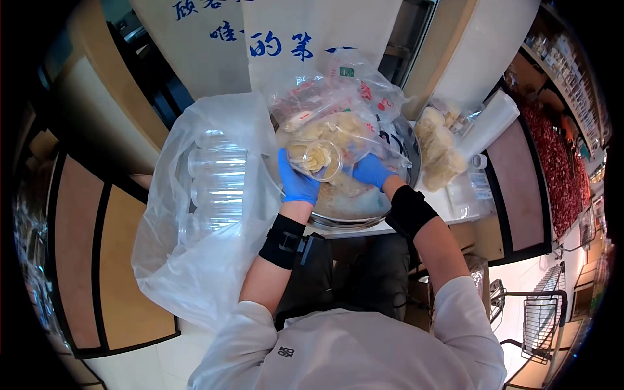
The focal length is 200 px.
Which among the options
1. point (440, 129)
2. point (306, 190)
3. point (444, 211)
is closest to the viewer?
point (306, 190)

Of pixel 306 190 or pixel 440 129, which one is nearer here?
pixel 306 190

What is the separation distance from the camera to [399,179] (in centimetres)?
43.5

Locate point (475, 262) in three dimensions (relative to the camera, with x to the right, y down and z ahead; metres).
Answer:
(0.603, 0.262, 0.539)

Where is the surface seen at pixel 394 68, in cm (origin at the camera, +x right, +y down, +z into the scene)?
(33.5, -52.8, 67.6)

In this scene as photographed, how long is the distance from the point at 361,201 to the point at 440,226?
0.803ft

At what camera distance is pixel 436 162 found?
50.9 cm

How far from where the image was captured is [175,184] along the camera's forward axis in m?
0.383

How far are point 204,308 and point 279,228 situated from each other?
0.216 metres

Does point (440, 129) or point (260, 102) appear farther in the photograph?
point (440, 129)

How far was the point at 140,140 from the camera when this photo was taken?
24.71 inches

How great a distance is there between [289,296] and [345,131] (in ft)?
1.568

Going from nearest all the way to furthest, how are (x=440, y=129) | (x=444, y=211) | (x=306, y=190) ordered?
1. (x=306, y=190)
2. (x=440, y=129)
3. (x=444, y=211)

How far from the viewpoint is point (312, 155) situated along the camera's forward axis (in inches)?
16.51

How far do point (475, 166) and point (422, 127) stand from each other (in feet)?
1.031

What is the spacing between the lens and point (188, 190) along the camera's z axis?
41.2 cm

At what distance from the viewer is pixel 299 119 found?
57.9 cm

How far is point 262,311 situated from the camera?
31.1 centimetres

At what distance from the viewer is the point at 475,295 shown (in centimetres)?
19.8

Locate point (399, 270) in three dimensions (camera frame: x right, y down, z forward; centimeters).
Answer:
(25.0, 23.1, 52.6)

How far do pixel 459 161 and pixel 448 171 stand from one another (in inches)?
1.70

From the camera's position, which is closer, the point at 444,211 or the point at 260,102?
the point at 260,102

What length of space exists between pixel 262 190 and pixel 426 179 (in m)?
0.472
